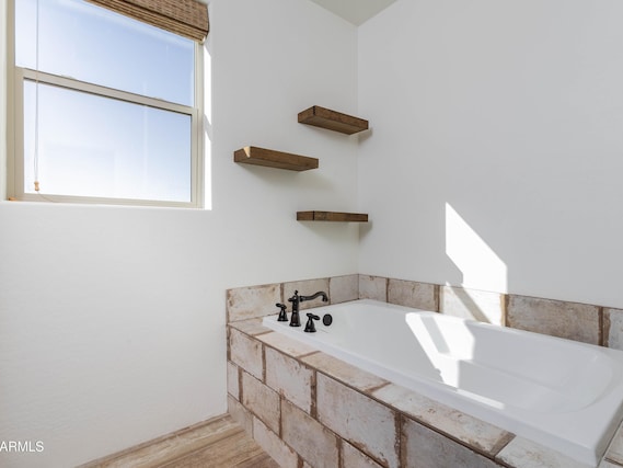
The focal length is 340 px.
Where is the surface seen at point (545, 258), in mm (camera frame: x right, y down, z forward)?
(1147, 118, 1663)

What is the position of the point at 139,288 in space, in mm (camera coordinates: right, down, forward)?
(-836, 267, 1676)

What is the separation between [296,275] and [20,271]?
140 centimetres

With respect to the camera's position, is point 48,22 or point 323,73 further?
point 323,73

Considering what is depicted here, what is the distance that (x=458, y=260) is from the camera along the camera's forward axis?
201cm

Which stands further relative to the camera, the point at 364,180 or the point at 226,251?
the point at 364,180

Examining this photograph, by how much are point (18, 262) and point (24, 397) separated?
1.82ft

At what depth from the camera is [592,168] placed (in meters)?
1.52

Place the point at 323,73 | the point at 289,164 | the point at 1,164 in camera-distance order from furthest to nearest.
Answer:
1. the point at 323,73
2. the point at 289,164
3. the point at 1,164

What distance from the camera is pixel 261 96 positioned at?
6.93 feet

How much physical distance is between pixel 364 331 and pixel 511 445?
1412 mm

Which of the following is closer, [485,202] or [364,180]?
[485,202]

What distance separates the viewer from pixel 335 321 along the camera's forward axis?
2.18 meters

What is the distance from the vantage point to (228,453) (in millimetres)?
1623

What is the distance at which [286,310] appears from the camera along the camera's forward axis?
2.05 meters

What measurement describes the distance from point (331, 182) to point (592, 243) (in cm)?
153

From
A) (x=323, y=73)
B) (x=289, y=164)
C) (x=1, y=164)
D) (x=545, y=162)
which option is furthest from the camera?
(x=323, y=73)

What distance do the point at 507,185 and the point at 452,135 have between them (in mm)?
454

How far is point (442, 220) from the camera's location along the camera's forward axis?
209 centimetres

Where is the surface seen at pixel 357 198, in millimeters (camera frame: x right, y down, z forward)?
(358, -272, 2654)

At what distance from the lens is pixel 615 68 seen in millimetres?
1463

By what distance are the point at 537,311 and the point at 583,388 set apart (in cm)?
46

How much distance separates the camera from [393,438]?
101 cm
